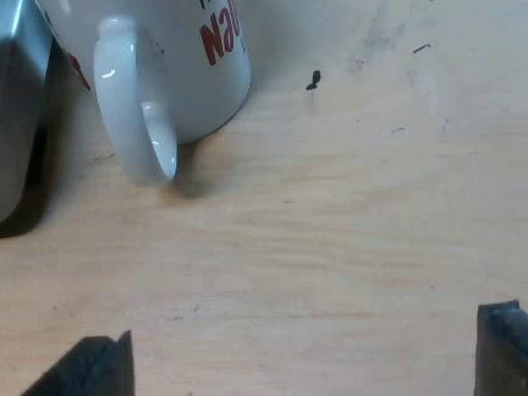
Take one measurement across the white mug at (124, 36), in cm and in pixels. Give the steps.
Physical span ≈ 7.4 cm
Opposite edges: (65, 51), (234, 9)
Span in pixels = √((234 - 65)² + (51 - 9)²) = 174 px
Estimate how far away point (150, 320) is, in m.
0.308
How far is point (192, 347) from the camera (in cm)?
29.9
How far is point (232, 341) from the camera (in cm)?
29.8
